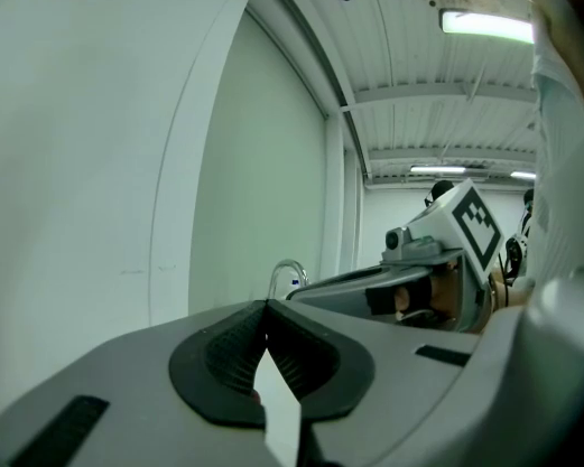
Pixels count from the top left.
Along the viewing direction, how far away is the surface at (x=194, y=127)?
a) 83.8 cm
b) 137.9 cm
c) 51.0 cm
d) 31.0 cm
d) 31.0 cm
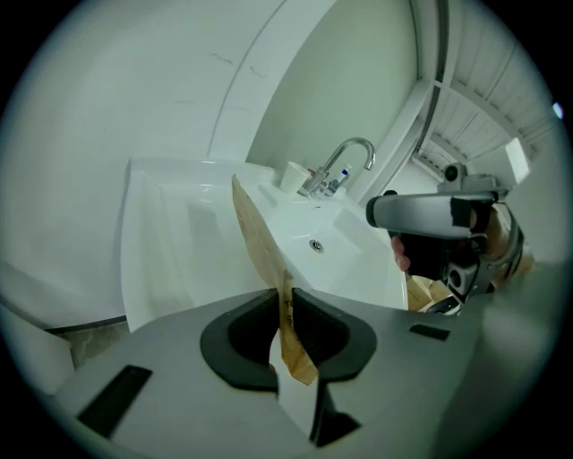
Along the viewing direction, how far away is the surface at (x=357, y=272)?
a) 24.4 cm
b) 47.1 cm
b) 47.1 cm
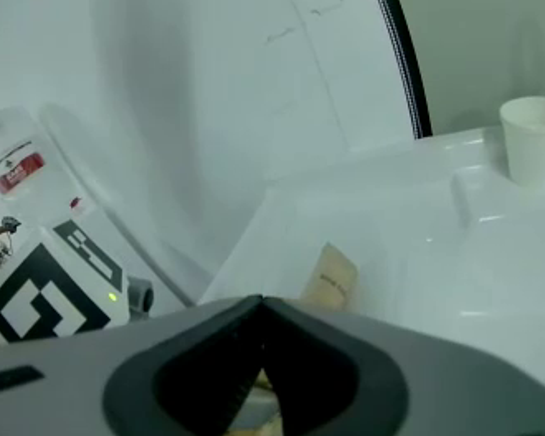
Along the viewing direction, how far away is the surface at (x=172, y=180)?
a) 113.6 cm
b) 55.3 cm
b) 55.3 cm
